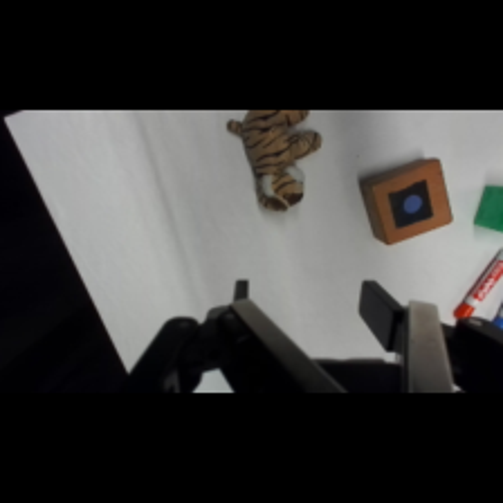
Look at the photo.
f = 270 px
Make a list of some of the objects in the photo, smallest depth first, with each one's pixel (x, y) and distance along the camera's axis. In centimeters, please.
- tiger plush toy: [272, 151]; 31.7 cm
- brown wooden block: [409, 200]; 34.8 cm
- blue object: [412, 203]; 34.8 cm
- red and white marker: [490, 277]; 39.9 cm

